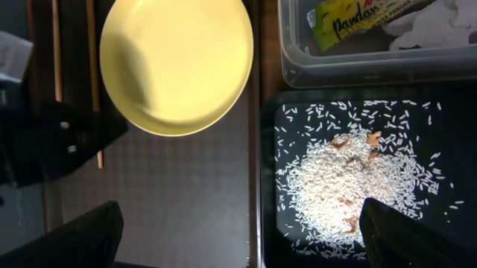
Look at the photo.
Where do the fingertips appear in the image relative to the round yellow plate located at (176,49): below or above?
Below.
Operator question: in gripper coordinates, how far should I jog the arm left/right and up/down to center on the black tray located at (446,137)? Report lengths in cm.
Right by 19.6 centimeters; down by 2.6 centimeters.
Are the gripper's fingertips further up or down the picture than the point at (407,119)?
Down.
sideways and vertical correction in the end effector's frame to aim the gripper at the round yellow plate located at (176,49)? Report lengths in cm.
Left by 7.2 centimeters; up by 4.3 centimeters.
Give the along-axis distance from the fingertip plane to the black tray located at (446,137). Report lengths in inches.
5.2 inches.
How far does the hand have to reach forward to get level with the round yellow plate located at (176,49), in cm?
22.7 centimeters.
